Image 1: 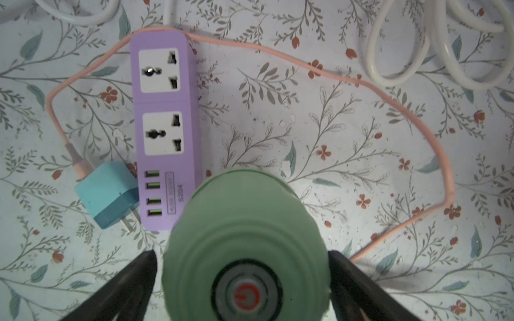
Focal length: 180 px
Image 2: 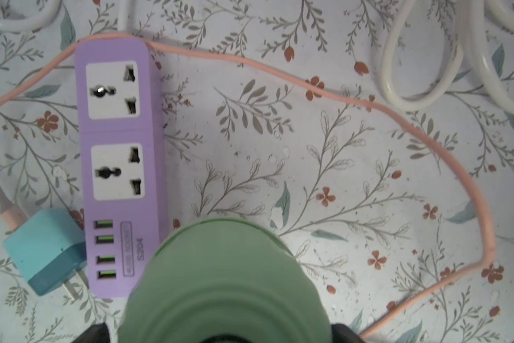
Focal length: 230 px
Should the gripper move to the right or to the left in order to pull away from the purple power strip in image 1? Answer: Right
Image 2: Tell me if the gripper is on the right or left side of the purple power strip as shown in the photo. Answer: Right
